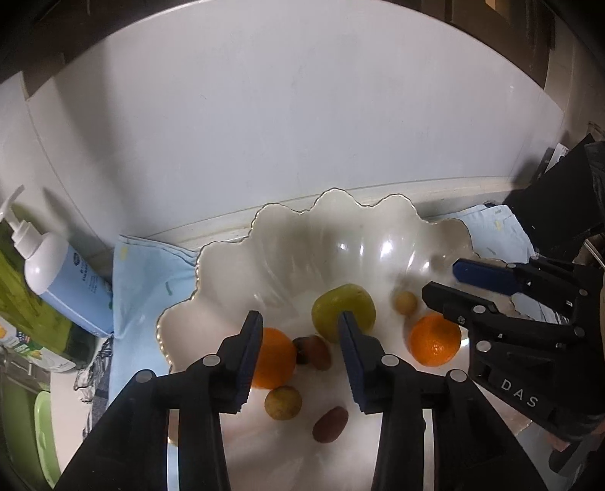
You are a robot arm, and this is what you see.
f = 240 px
Measured from the camera, pixel <412, 241> is 204 mm away.
The difference in camera distance, pixel <330, 369> minus pixel <304, 89>, is 24 mm.
The camera is separated from pixel <173, 213> by 191 mm.
Between pixel <437, 358> and pixel <457, 292>, the more distant from the lens is pixel <437, 358>.
Looking through the camera, pixel <362, 138> is about 189 mm away.
The actual distance between pixel <412, 241> and pixel <457, 292> is close to 95 mm.
